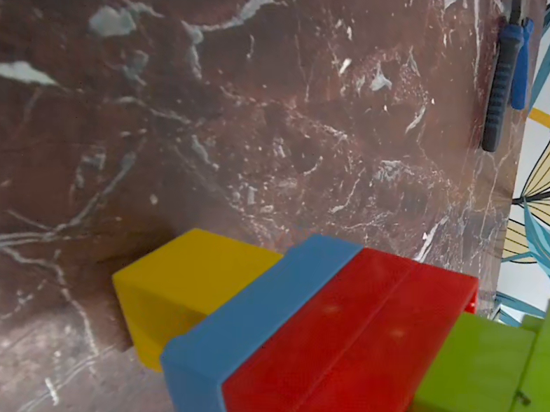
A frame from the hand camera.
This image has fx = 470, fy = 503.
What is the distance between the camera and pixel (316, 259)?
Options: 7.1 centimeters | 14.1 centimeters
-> 14.1 centimeters
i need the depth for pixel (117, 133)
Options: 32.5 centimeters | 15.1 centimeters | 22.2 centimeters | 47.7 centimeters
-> 15.1 centimeters
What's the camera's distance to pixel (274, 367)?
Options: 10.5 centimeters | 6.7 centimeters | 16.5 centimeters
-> 10.5 centimeters
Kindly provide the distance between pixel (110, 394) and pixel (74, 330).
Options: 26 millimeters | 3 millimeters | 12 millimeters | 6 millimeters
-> 26 millimeters
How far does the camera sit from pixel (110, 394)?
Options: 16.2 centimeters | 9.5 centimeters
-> 16.2 centimeters
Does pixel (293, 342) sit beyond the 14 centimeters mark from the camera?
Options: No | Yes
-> No
